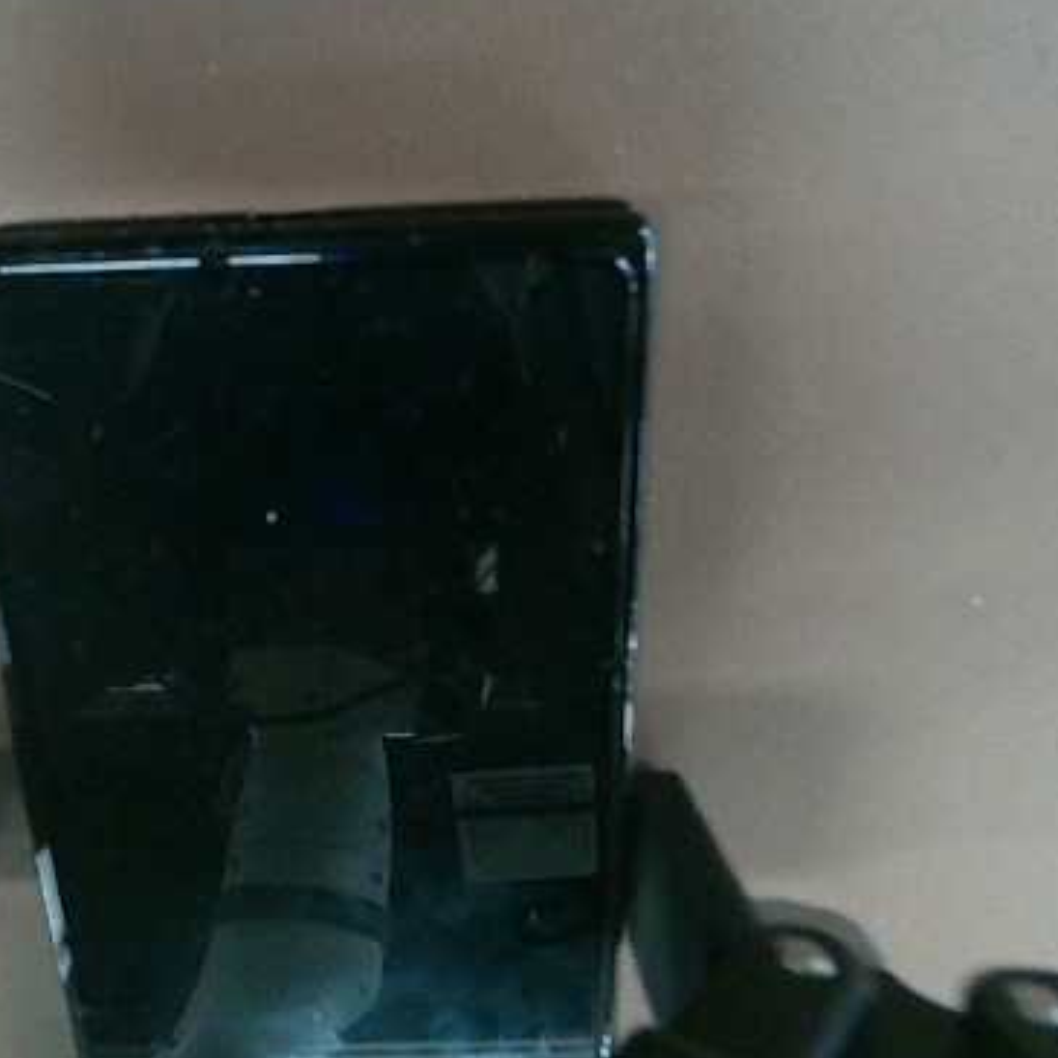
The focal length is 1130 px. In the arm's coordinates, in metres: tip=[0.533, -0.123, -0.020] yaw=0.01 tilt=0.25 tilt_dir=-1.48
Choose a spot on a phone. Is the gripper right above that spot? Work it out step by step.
Phone: at (297, 505)
Spot straight below the gripper: (316, 798)
Offset right in the picture: about 0.002 m
Offset up in the picture: about 0.063 m
Picture right, in the arm's axes = (cos(yaw), sin(yaw)) = (cos(0.01), sin(0.01)) = (1.000, 0.010)
Picture up, in the arm's axes = (-sin(yaw), cos(yaw)) = (-0.010, 1.000)
Move = offset right * picture right + offset up * picture up = 0.002 * (1.000, 0.010) + 0.063 * (-0.010, 1.000) = (0.001, 0.063) m
New position = tip + move = (0.533, -0.123) + (0.001, 0.063) = (0.534, -0.060) m
Distance to move = sqrt(0.001^2 + 0.063^2) = 0.063 m
Lined up (within 0.02 m)? 0.063 >= 0.02, so no
